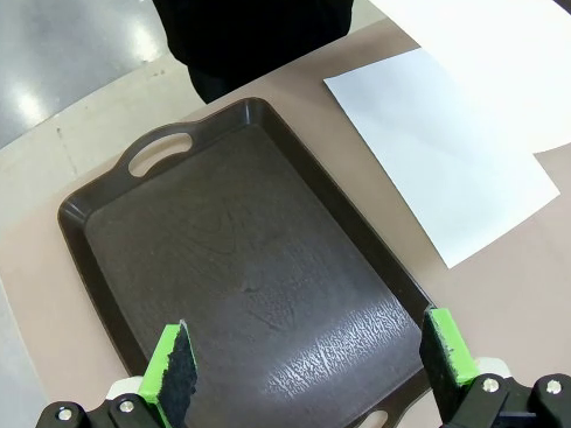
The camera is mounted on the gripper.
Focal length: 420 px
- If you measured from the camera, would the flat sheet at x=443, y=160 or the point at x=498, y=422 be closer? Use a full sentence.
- Checking the flat sheet at x=443, y=160 against the point at x=498, y=422, the one with less depth is the point at x=498, y=422.
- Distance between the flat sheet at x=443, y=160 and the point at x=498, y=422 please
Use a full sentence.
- Measured in 3D, the distance from the flat sheet at x=443, y=160 to the point at x=498, y=422 is 458 millimetres.
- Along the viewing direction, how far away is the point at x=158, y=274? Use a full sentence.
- Seen from the camera, the point at x=158, y=274 lies at a depth of 442 millimetres.
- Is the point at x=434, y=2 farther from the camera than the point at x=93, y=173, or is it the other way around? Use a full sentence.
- Between the point at x=93, y=173 and the point at x=434, y=2, the one that lies farther from the camera is the point at x=93, y=173.
